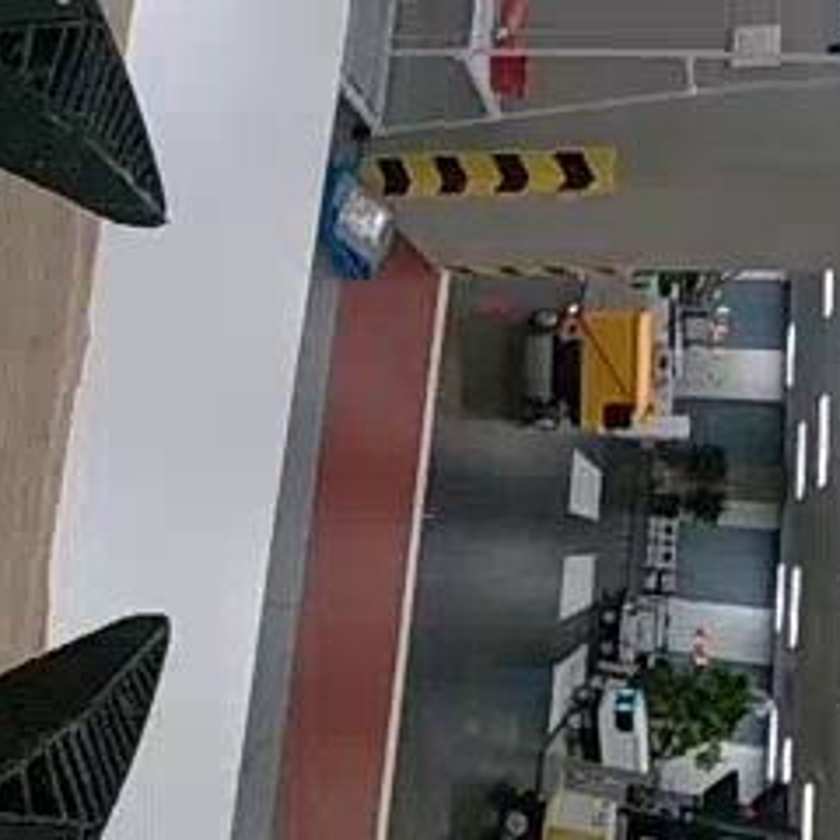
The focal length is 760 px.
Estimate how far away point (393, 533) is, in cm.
294.6
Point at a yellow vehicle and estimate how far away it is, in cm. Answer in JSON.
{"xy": [589, 348], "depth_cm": 465.0}
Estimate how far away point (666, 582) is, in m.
14.824
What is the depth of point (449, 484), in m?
3.584
